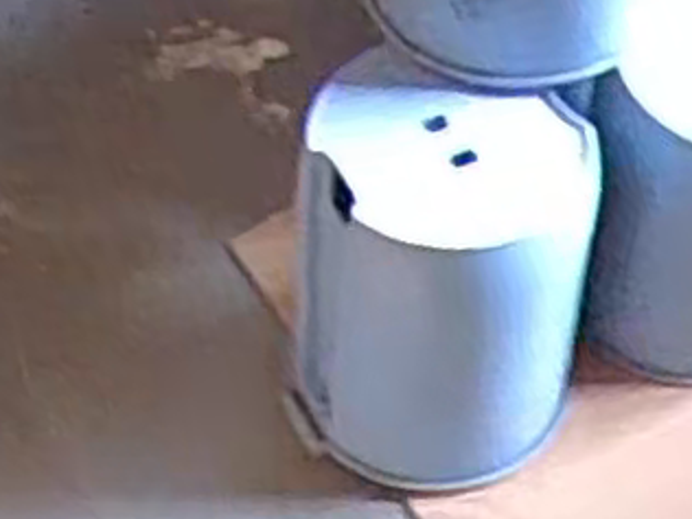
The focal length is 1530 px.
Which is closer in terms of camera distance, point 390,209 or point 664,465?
point 390,209

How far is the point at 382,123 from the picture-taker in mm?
1284

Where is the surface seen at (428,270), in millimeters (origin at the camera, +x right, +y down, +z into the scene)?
(67, 9, 1244)

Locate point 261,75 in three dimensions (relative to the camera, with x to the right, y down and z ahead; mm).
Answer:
(-105, -229, 1896)

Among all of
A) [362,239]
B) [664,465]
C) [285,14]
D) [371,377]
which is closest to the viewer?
[362,239]

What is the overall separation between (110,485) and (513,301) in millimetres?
694

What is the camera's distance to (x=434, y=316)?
1289mm

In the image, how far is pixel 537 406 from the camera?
140.8cm

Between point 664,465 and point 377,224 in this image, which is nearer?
point 377,224

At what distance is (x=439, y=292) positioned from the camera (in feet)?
4.14

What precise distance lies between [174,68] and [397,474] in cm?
68.3

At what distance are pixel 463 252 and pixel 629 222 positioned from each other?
0.22 m

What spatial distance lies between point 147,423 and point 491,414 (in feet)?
1.66

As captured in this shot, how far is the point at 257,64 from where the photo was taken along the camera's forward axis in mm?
1912

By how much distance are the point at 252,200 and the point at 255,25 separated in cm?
31.1

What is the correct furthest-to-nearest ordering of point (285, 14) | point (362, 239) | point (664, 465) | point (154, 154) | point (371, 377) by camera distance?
point (285, 14) > point (154, 154) > point (664, 465) > point (371, 377) > point (362, 239)

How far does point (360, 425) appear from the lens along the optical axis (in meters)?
1.40

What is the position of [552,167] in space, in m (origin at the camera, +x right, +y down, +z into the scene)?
(0.172, -0.077, 1.273)

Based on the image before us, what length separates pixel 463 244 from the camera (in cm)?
122.2

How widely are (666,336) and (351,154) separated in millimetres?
401

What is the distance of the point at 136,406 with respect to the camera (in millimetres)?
1739

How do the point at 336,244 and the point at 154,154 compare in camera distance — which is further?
the point at 154,154

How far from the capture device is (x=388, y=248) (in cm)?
123.1
